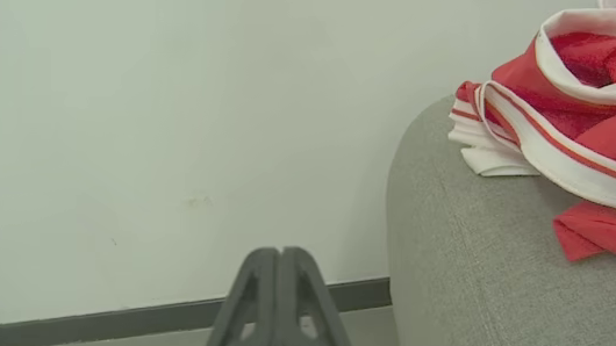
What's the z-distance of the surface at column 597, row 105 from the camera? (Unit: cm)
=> about 32.8 centimetres
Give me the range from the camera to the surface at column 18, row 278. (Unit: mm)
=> about 788 millimetres
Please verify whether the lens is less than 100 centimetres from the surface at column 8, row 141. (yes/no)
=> yes
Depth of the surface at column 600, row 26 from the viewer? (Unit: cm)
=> about 36.7 centimetres
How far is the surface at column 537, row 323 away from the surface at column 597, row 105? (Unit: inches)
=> about 5.1 inches
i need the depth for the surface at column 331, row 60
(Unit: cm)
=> about 63.1 centimetres
